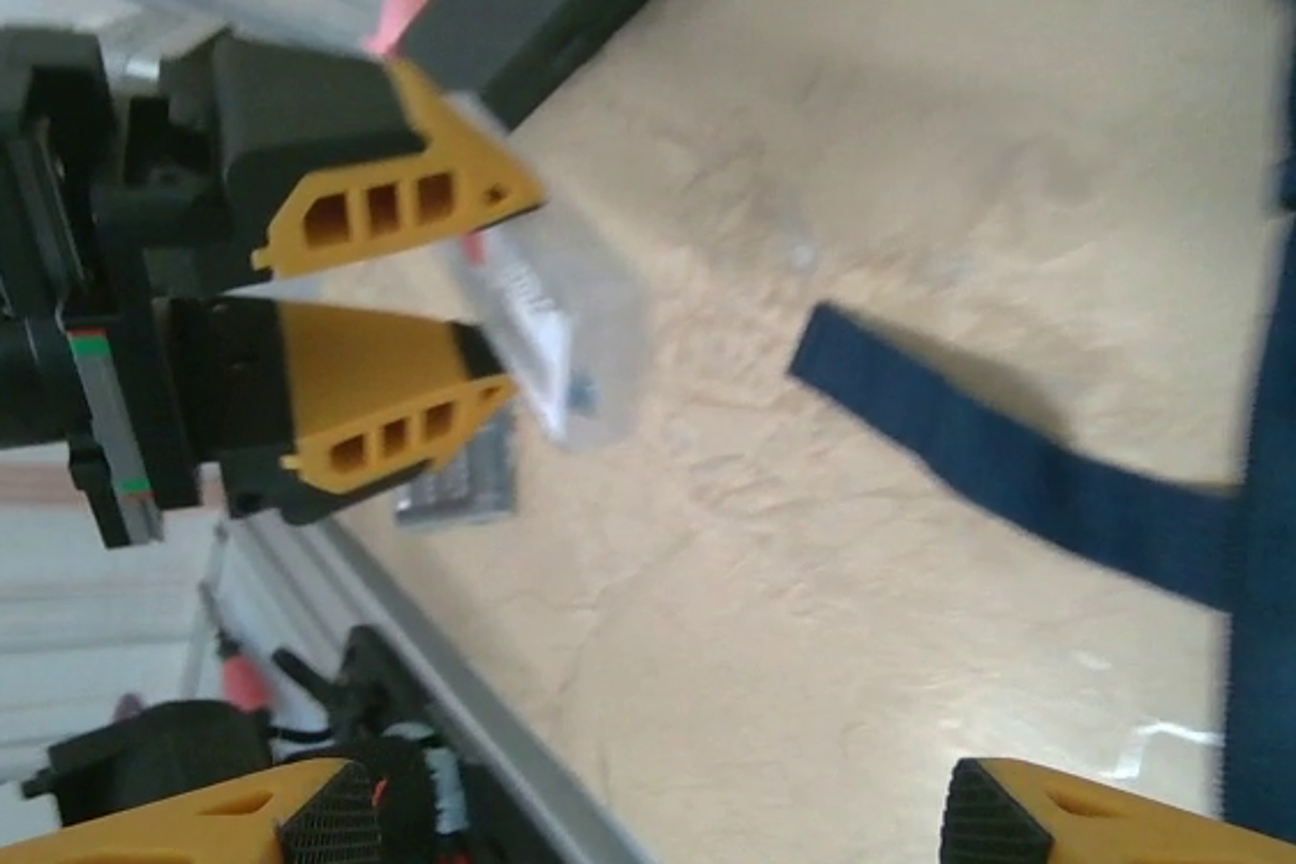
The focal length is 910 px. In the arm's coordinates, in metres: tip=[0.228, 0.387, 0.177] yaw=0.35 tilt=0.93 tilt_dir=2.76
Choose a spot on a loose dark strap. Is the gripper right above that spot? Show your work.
Loose dark strap: pixel (1003, 467)
Spot straight below the gripper: (1164, 672)
Error right in the image ≈ -0.031 m
Error up in the image ≈ 0.049 m
Image right, in the arm's axes = (cos(yaw), sin(yaw)) = (cos(0.35), sin(0.35)) = (0.939, 0.343)
Image up, in the arm's axes = (-sin(yaw), cos(yaw)) = (-0.343, 0.939)
Move = error right × image right + error up × image up = -0.031 × (0.939, 0.343) + 0.049 × (-0.343, 0.939) = (-0.046, 0.035) m
Target = tip + move = (0.228, 0.387) + (-0.046, 0.035) = (0.182, 0.422) m
Length of the move = √((-0.046)² + 0.035²) = 0.058 m
Lined up (within 0.02 m)? 0.058 ≥ 0.02, so no
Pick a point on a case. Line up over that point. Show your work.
Case: pixel (550, 322)
Spot straight below the gripper: (1164, 672)
Error right in the image ≈ -0.077 m
Error up in the image ≈ 0.074 m
Image right, in the arm's axes = (cos(yaw), sin(yaw)) = (cos(0.35), sin(0.35)) = (0.939, 0.343)
Image up, in the arm's axes = (-sin(yaw), cos(yaw)) = (-0.343, 0.939)
Move = error right × image right + error up × image up = -0.077 × (0.939, 0.343) + 0.074 × (-0.343, 0.939) = (-0.098, 0.043) m
Target = tip + move = (0.228, 0.387) + (-0.098, 0.043) = (0.130, 0.430) m
Length of the move = √((-0.098)² + 0.043²) = 0.107 m
Already lined up (within 0.02 m)? 0.107 ≥ 0.02, so no
